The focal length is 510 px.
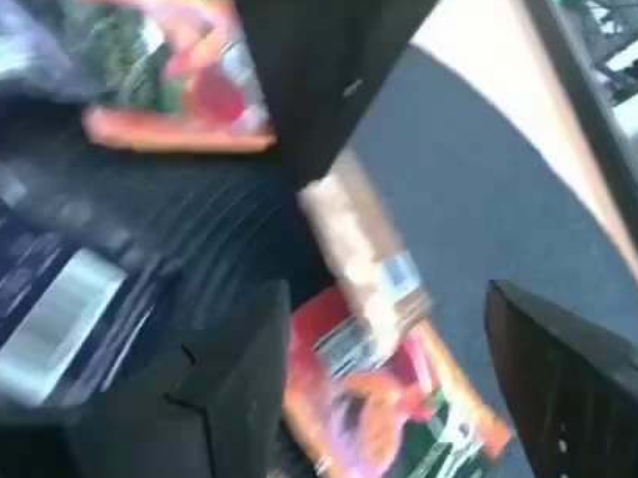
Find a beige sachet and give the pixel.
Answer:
[362,247]

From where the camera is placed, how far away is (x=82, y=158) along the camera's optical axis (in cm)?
12.8

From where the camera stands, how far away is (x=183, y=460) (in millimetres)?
63

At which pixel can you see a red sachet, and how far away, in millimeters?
[402,403], 156 millimeters

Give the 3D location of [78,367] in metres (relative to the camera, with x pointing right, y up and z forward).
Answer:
(-0.050, -0.027, 0.108)

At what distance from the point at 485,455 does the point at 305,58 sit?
0.459 feet

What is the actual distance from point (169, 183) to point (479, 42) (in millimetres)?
269

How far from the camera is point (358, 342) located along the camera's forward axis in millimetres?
155

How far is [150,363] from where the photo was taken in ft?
0.220

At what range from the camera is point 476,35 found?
13.24 inches

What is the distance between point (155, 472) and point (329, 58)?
0.081 m

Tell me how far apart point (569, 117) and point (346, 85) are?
33.2 centimetres

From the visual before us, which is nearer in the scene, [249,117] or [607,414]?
[607,414]

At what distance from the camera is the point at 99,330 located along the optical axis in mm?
113

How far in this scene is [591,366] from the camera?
6.9 centimetres

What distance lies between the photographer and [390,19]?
0.335 feet

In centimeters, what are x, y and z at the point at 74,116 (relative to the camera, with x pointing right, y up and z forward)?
(-6.3, 3.2, 13.1)

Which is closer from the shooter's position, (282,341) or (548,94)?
(282,341)

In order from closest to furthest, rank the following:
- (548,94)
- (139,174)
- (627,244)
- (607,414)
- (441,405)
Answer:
(607,414)
(139,174)
(441,405)
(627,244)
(548,94)
